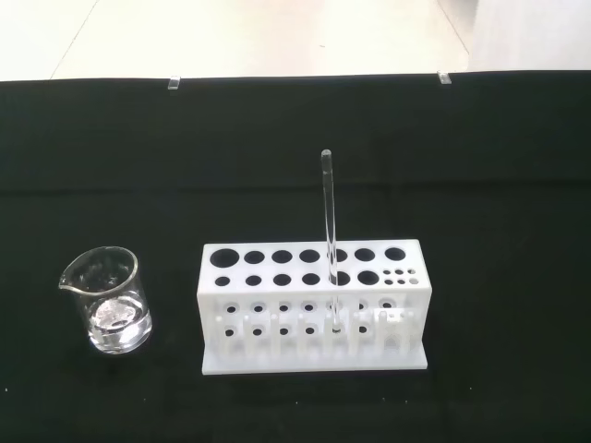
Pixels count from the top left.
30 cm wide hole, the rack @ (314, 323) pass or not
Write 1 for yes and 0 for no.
1

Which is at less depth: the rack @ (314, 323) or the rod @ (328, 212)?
The rod

